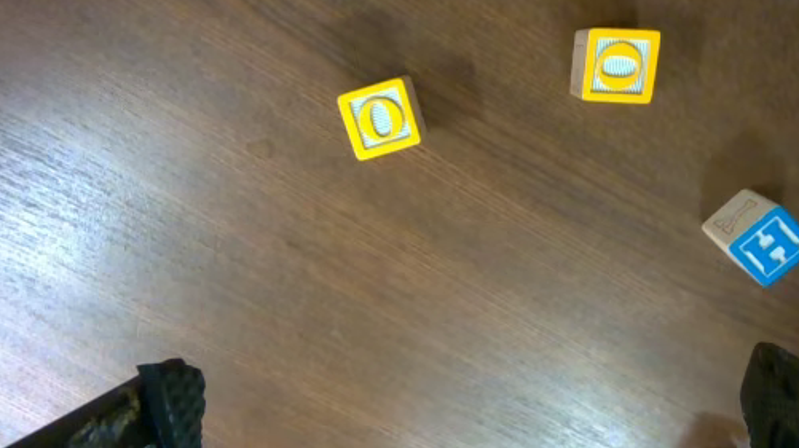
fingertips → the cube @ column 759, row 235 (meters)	0.20
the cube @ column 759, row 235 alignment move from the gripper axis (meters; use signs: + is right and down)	(0.14, 0.05)
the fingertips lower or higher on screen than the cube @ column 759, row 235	lower
